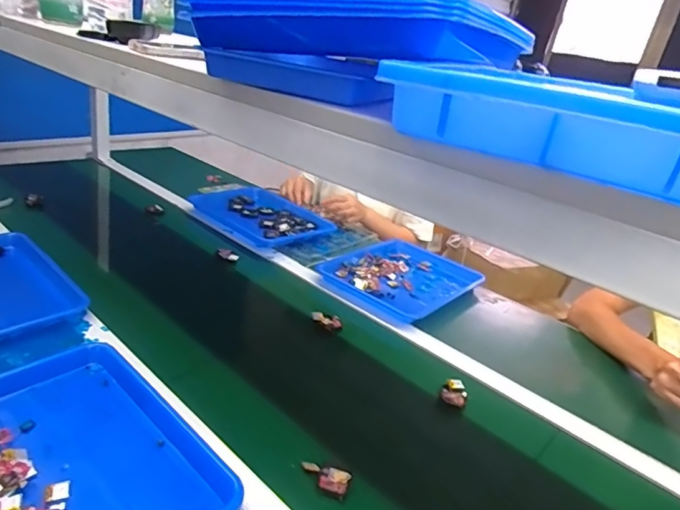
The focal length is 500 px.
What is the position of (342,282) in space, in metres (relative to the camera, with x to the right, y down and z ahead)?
(0.003, 0.054, 1.007)

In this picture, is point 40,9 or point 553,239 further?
point 40,9

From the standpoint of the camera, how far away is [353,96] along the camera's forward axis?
39.7 cm

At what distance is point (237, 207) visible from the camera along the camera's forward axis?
1.232 m

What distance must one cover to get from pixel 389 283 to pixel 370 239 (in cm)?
25.6

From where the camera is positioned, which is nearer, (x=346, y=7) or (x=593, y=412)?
(x=346, y=7)

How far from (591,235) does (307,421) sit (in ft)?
3.360

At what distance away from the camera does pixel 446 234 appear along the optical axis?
9.030 ft

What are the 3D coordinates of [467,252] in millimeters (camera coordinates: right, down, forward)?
(625, -15, 2538)

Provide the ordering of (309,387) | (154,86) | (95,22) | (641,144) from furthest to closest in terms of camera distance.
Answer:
(309,387) → (95,22) → (154,86) → (641,144)

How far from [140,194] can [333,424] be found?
3.183 feet

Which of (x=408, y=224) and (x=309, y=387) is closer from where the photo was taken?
(x=309, y=387)

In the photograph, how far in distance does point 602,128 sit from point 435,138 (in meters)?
0.090

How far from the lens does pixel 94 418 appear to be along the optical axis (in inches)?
22.90

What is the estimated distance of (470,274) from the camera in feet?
3.669

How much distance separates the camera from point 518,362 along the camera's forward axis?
97.3cm

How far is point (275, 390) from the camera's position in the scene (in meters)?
1.192

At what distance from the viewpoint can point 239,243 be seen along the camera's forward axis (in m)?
1.134

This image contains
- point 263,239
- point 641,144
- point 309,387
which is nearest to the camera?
point 641,144

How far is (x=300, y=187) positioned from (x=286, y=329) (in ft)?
1.259

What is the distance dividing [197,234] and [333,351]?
43.2cm

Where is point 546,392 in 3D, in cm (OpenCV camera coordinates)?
(36.8, 24.6, 93.0)

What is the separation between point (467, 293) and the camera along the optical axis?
1.058 meters
